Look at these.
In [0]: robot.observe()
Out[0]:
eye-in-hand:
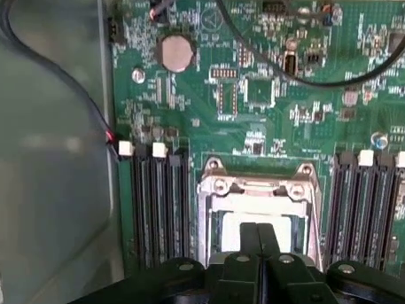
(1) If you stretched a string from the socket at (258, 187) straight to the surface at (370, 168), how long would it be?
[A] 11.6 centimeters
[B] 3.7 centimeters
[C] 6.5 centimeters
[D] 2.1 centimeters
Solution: [C]
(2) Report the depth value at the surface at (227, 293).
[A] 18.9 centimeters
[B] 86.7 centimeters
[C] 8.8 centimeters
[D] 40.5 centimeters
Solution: [C]
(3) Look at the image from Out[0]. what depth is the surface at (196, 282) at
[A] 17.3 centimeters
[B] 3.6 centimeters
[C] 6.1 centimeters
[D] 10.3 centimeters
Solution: [D]
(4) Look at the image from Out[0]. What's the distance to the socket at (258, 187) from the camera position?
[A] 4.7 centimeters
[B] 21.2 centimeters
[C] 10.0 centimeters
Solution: [B]
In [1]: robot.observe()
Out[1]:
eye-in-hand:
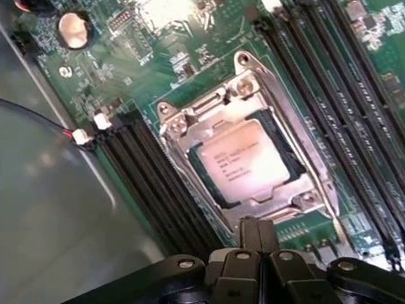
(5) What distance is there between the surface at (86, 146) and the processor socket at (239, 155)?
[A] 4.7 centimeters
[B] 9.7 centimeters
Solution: [B]
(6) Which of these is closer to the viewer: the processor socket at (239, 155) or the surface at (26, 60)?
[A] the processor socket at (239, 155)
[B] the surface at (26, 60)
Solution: [A]
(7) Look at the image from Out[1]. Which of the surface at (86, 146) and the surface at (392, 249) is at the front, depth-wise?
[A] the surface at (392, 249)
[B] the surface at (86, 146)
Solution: [A]
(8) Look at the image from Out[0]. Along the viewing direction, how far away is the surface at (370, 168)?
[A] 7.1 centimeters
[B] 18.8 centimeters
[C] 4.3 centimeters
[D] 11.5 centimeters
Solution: [B]
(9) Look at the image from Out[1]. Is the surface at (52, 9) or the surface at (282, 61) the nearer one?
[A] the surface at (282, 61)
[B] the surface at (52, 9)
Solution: [A]
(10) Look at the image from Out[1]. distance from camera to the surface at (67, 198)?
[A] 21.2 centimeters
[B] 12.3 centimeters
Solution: [A]
